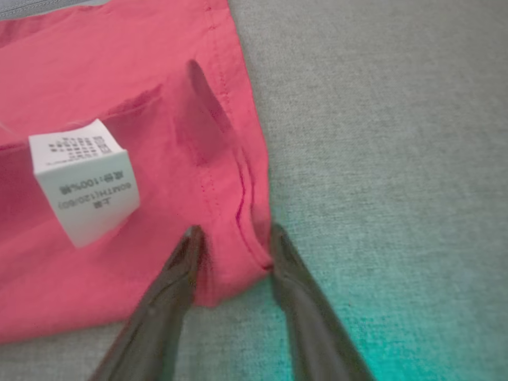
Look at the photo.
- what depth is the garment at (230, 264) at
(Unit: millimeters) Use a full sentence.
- The distance from the camera to the garment at (230, 264) is 95 millimeters.
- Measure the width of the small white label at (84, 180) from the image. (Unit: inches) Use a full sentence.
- The real-world width of the small white label at (84, 180) is close to 1.1 inches.
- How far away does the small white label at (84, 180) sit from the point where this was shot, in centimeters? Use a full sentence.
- The distance from the camera to the small white label at (84, 180) is 8.5 centimeters.
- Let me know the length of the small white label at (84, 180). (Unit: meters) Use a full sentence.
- End to end, the small white label at (84, 180) spans about 0.041 meters.
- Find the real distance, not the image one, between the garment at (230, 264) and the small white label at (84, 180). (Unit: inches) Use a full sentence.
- The 3D distance between the garment at (230, 264) and the small white label at (84, 180) comes to 2.2 inches.
